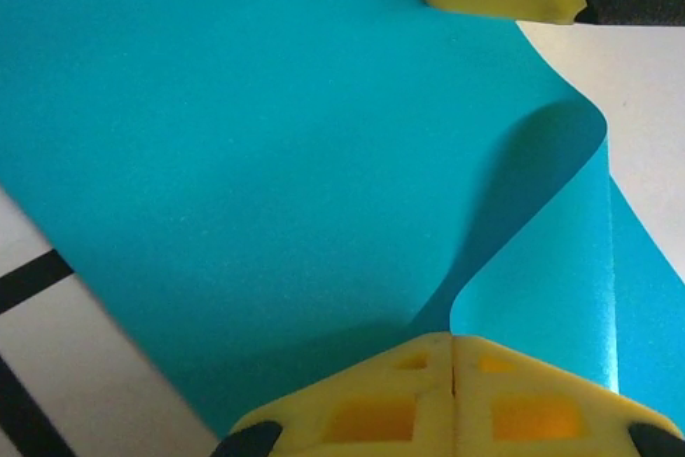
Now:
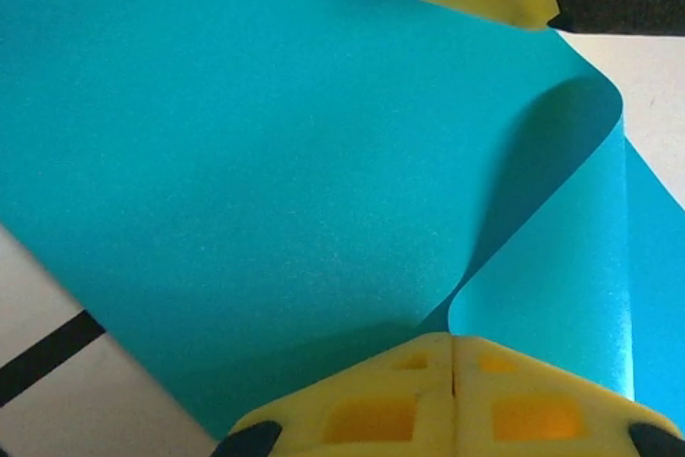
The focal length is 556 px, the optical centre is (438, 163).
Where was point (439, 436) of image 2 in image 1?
on the gripper
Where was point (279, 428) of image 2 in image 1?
on the gripper
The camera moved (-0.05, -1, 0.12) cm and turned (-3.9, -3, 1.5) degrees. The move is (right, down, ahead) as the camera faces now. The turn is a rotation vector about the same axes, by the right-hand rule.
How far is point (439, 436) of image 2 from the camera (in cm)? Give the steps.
Match in image 1: it moves with the camera, so can't triangulate
Depth ≈ 6.2 cm
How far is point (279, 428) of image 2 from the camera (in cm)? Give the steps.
Match in image 1: it moves with the camera, so can't triangulate
Depth ≈ 6.3 cm
